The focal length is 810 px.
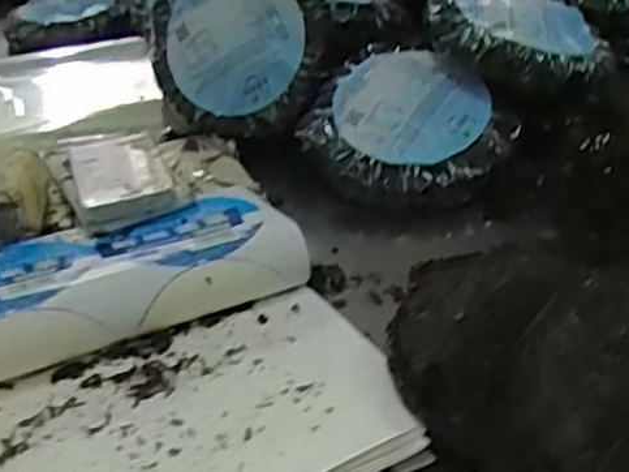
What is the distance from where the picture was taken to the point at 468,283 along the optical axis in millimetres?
591

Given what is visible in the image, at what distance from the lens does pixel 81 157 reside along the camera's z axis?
2.516 ft

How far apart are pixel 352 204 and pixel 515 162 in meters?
0.18

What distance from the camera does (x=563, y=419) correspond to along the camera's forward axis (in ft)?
1.39

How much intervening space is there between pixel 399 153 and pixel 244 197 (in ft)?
0.51

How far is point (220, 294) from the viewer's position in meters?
0.61

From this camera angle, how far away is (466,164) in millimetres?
743

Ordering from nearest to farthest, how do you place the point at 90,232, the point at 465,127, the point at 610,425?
1. the point at 610,425
2. the point at 90,232
3. the point at 465,127

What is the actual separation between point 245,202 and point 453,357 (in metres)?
0.26

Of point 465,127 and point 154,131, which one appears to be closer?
point 465,127

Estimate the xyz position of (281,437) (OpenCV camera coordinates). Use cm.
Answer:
(-2.0, 12.7, 51.0)

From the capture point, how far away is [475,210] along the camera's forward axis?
0.77 m

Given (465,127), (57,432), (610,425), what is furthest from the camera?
(465,127)

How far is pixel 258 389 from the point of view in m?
0.55

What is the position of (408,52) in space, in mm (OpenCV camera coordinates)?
(95, -186, 819)

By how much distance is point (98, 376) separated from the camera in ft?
1.88

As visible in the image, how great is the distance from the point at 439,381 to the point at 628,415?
145 millimetres

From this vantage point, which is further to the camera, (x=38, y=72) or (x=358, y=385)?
(x=38, y=72)

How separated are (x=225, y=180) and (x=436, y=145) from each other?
0.660 feet

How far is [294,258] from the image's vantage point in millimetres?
625

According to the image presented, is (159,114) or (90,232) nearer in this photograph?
(90,232)

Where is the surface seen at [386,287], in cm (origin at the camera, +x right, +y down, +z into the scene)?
(5.9, 4.2, 66.2)

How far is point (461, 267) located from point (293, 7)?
0.38 meters
